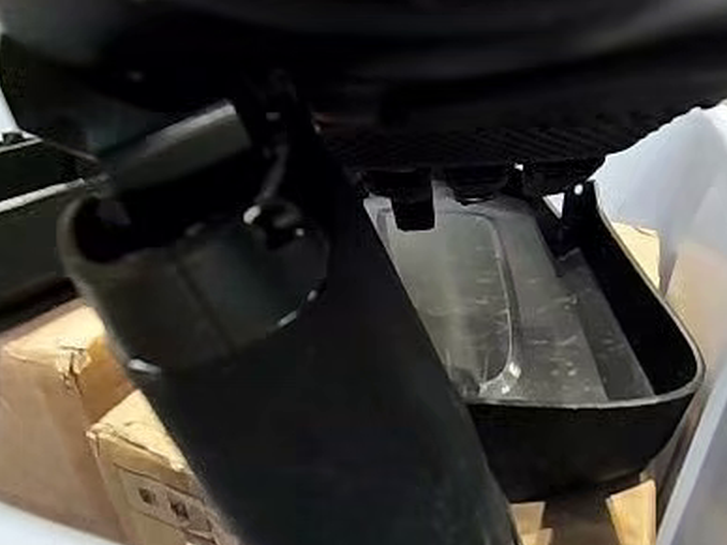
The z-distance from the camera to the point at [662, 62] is 5.5 cm.
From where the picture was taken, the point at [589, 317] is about 21.7 cm away.
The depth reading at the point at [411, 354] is 7.2 cm.
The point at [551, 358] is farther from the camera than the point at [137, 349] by 13.4 cm.
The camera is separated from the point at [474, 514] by 8.1 cm.
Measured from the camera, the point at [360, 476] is 7.1 cm away.
